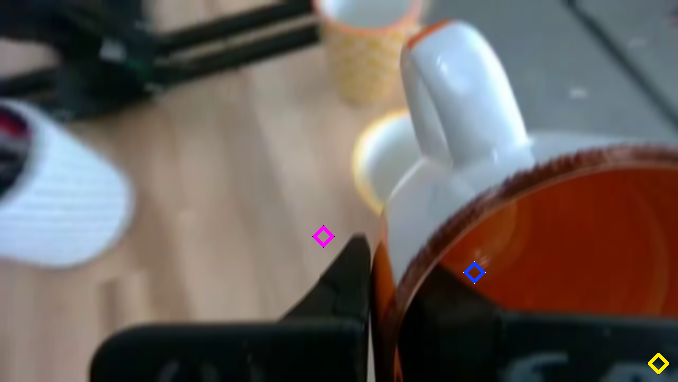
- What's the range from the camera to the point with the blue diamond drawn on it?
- roughly 0.134 m
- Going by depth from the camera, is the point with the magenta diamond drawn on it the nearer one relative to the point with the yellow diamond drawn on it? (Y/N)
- N
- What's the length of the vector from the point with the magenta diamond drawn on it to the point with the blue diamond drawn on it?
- roughly 0.199 m
